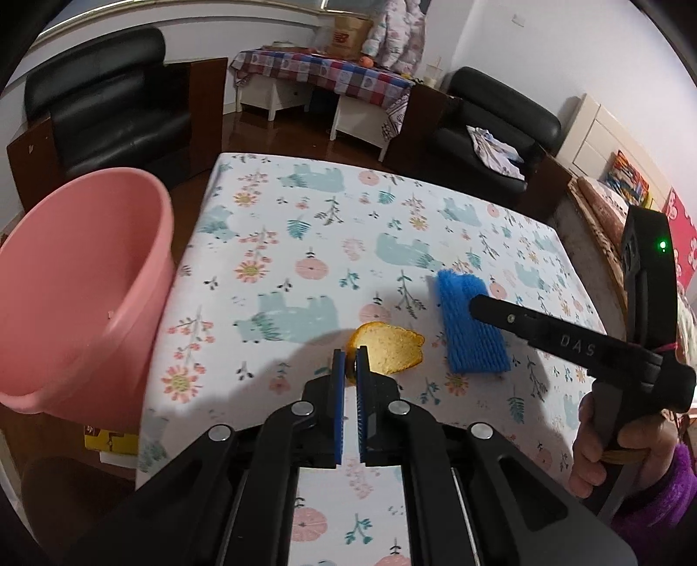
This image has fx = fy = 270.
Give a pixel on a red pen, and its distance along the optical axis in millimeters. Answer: not in the image
Find how much deeper the spot at [157, 117] is than the spot at [453, 480] in this image. (Unit: millimeters) Answer: around 621 millimetres
Which is further off, the checked cloth or the spot at [514, 267]? Answer: the checked cloth
Where in the image do you see the flowered tablecloth, and how far from the camera (in millimeters)? Answer: [283, 261], 193 millimetres
